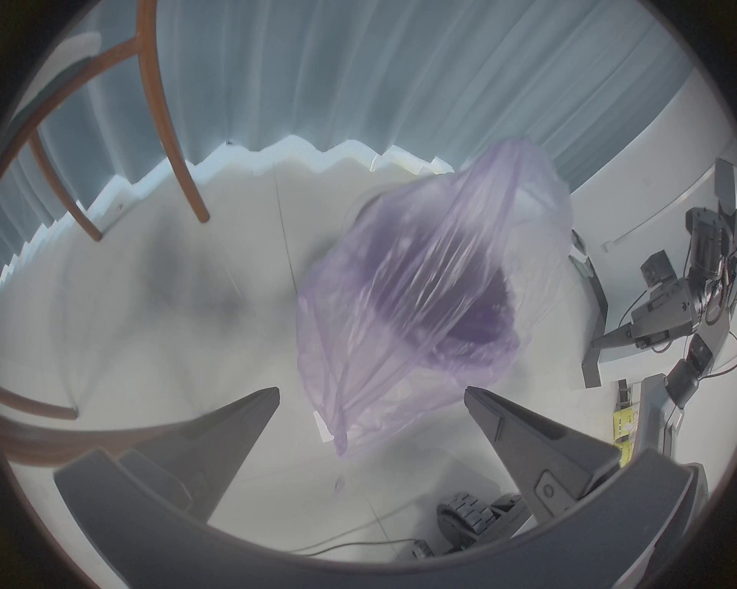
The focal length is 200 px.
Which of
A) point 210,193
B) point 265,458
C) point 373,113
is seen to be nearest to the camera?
point 265,458

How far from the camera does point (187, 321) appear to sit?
28.5cm

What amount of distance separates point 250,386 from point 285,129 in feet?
2.196

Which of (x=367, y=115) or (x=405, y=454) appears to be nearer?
(x=405, y=454)

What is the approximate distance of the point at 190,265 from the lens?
0.318m

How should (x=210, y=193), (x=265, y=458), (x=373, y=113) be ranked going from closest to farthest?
(x=265, y=458) → (x=210, y=193) → (x=373, y=113)

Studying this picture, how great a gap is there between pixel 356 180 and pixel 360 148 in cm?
17.8

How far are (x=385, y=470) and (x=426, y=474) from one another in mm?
99

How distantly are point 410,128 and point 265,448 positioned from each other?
972mm

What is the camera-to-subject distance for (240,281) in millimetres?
347

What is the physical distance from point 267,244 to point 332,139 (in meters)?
0.384

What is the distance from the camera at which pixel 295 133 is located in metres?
0.497

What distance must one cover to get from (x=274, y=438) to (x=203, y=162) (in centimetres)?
70.3

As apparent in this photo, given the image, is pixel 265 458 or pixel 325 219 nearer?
pixel 265 458

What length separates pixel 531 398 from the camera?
48.6 centimetres

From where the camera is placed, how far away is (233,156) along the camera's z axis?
0.443m

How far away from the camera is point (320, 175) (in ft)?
1.701

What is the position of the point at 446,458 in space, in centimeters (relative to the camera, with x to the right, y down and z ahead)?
(17.1, 35.7, 34.1)

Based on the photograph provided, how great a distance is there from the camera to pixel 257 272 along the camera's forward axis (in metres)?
0.365

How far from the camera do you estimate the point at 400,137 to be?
0.618 meters

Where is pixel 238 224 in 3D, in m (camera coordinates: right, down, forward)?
(-0.291, -0.159, 0.385)

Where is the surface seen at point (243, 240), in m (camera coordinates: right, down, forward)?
(-0.267, -0.118, 0.377)

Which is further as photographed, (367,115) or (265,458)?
(367,115)
